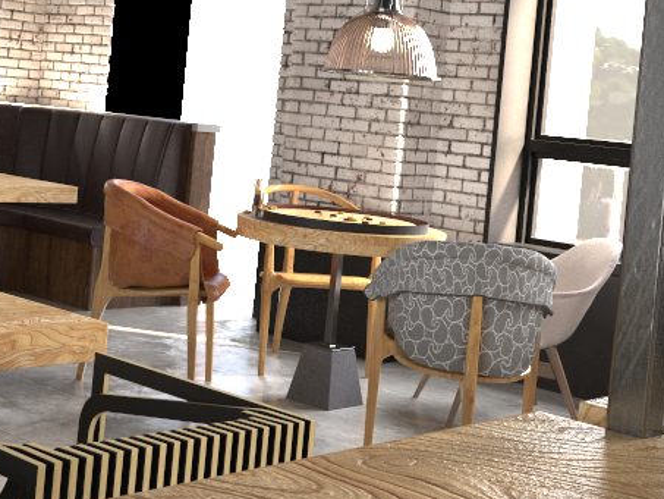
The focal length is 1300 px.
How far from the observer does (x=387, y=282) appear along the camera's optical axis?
15.4 feet

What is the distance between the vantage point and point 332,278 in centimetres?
589

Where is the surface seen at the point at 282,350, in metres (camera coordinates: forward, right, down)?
(7.07, -0.27, 0.53)

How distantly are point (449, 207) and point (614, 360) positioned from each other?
5.95 m

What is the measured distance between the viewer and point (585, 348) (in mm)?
6626

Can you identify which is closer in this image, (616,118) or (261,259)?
(616,118)

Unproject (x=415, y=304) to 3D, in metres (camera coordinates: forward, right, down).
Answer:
(4.57, 0.28, 0.18)

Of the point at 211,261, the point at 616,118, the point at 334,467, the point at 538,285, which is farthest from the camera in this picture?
the point at 616,118

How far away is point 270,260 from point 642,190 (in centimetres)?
515

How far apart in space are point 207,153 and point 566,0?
244cm

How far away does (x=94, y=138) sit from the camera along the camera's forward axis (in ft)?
27.3

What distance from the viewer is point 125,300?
784cm

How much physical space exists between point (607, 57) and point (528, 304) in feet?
9.03

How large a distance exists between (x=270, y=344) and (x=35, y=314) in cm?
416

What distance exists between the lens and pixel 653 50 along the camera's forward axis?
118cm

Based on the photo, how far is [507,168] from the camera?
698 centimetres

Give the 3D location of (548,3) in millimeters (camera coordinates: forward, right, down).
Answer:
(7012, 1167, -1322)

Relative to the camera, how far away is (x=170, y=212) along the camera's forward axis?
5998mm

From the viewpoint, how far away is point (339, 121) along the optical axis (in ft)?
23.5

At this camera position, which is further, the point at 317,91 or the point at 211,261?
the point at 317,91

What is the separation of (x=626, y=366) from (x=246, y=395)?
4766mm

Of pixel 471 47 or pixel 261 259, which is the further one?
pixel 261 259

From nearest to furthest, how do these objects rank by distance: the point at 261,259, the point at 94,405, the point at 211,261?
the point at 94,405
the point at 211,261
the point at 261,259
